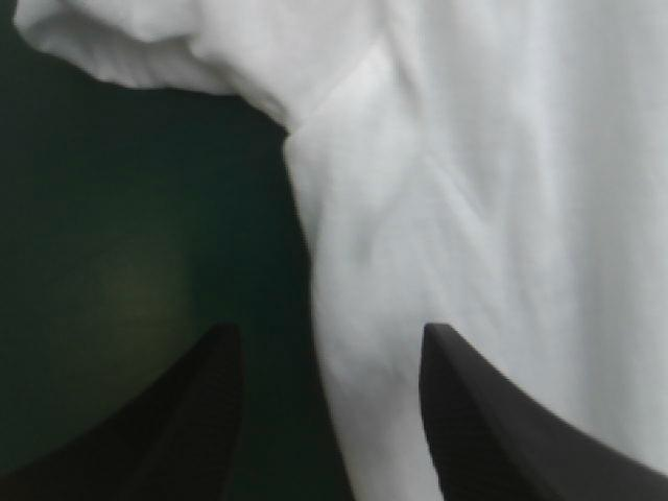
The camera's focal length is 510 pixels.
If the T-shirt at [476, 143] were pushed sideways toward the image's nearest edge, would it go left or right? right
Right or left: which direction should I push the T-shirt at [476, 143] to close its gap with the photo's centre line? left
